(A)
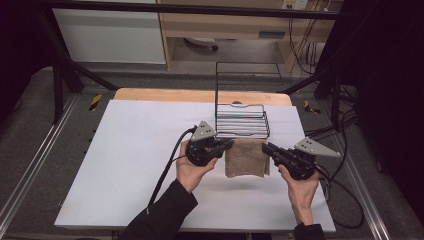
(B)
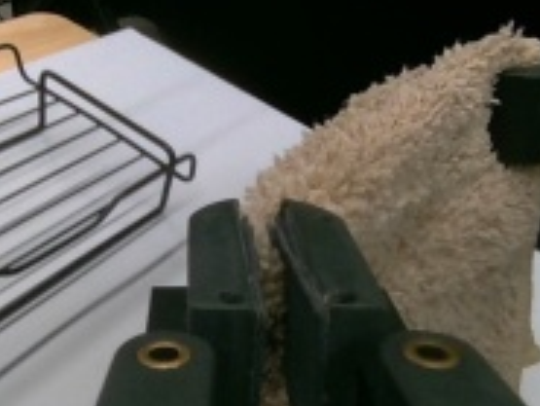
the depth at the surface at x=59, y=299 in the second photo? 304 mm
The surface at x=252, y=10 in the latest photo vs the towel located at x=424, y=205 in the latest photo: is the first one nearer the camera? no
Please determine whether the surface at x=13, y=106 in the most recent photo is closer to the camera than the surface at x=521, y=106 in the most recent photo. no
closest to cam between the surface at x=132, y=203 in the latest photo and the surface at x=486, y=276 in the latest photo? the surface at x=486, y=276 in the latest photo
